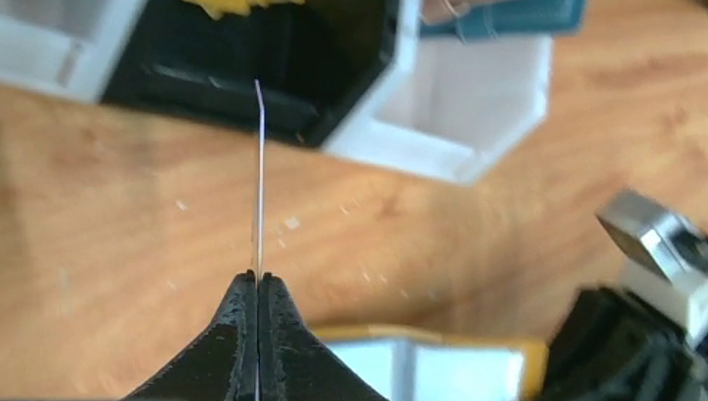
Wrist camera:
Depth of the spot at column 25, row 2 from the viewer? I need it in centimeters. 24.7 cm
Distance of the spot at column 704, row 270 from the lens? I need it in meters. 0.346 m
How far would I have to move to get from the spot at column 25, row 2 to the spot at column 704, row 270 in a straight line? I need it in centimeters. 35.4 cm
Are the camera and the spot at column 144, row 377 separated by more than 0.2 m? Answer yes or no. yes
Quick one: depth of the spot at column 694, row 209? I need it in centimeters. 68.7 cm
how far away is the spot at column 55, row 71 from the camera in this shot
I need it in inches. 9.1 in
